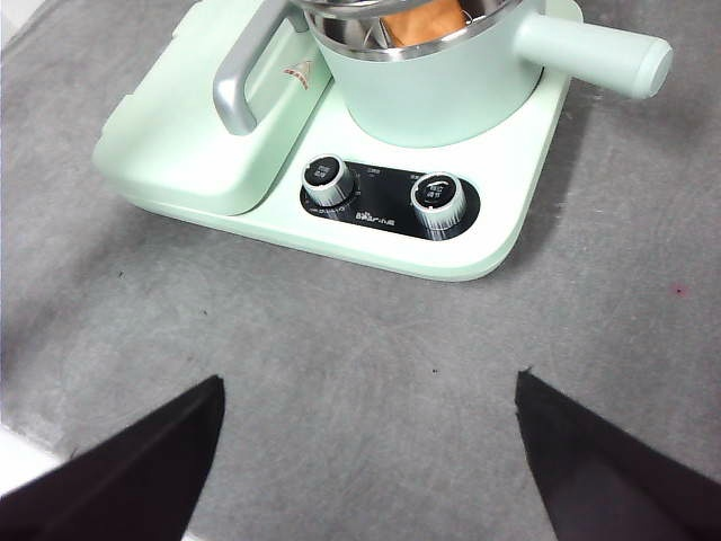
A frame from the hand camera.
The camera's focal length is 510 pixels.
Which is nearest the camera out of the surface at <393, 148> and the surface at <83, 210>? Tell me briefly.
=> The nearer one is the surface at <393, 148>.
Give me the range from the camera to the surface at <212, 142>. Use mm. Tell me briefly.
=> About 385 millimetres from the camera.
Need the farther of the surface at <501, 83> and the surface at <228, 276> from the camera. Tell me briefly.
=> The surface at <228, 276>, by depth.
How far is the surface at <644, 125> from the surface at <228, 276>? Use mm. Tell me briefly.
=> Somewhere around 352 millimetres.
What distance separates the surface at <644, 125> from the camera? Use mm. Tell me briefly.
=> The depth is 386 millimetres.
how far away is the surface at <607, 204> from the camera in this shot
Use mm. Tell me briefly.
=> The camera is 364 millimetres from the surface at <607, 204>.
